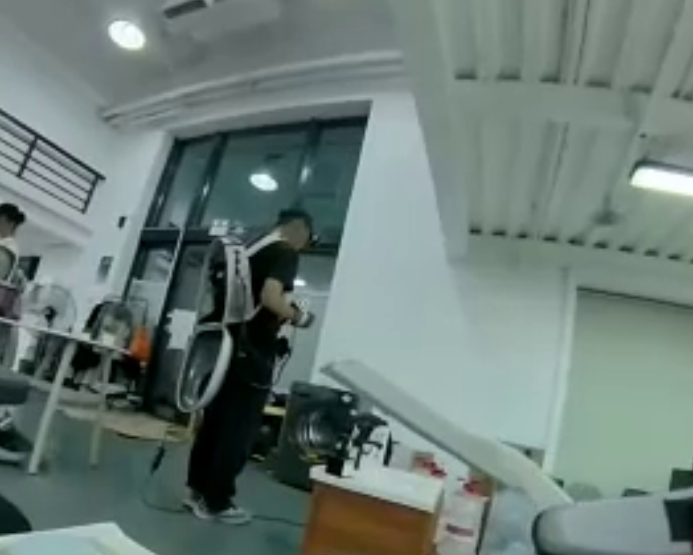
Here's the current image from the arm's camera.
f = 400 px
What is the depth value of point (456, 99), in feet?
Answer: 7 ft.
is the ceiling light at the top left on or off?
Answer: the ceiling light at the top left is on.
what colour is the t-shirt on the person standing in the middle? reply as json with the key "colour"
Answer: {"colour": "black"}
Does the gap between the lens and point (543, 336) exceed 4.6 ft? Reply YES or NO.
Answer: YES.
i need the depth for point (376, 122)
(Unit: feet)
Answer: 16 ft.
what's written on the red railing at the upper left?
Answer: the railing is black, with no visible writing
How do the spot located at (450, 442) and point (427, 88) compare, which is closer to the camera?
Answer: The spot located at (450, 442).
